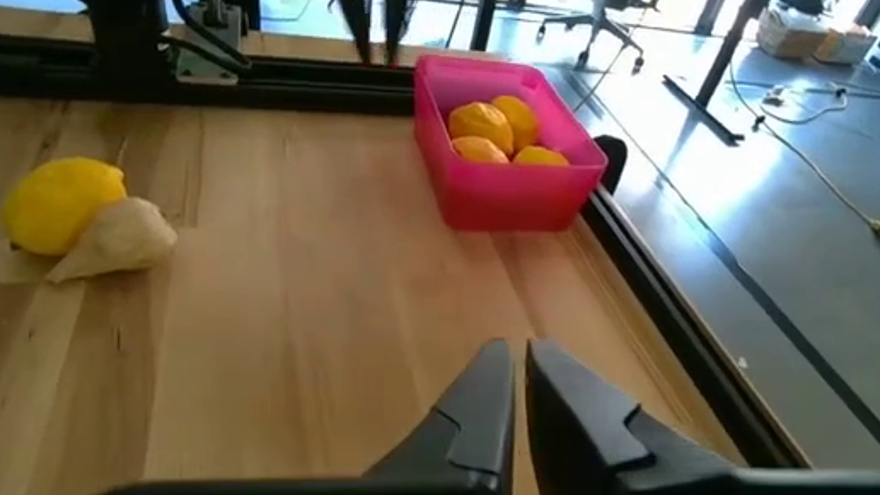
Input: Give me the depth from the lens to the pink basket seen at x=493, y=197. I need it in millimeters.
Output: Seen from the camera, the pink basket seen at x=493, y=197 lies at a depth of 414 millimeters.
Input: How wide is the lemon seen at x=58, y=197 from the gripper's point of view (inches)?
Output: For the lemon seen at x=58, y=197, the width is 1.7 inches.
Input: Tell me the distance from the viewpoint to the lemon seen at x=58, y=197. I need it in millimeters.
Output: From the viewpoint of this photo, the lemon seen at x=58, y=197 is 314 millimeters away.
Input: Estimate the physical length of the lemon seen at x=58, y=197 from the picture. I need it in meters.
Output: A ruler laid along the lemon seen at x=58, y=197 would read about 0.064 meters.
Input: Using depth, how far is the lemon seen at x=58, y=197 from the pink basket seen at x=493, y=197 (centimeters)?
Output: Between the lemon seen at x=58, y=197 and the pink basket seen at x=493, y=197, the distance is 27.2 centimeters.
